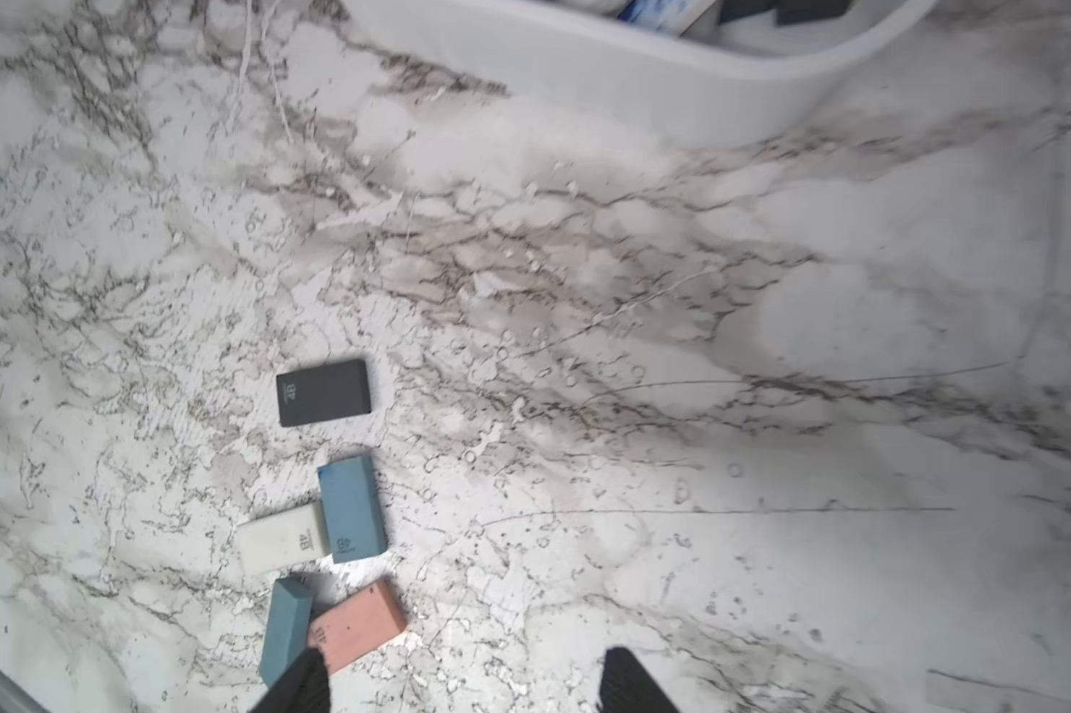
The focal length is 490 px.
Input: Suppose the black eraser located at (323, 393) gets nudged to the left in the picture; would it end up more centred?
Output: No
Input: In pixel coordinates where y counts downward from the top row, which of the white eraser located at (285, 538) or the black eraser located at (323, 393) has the larger y value?
Output: The white eraser
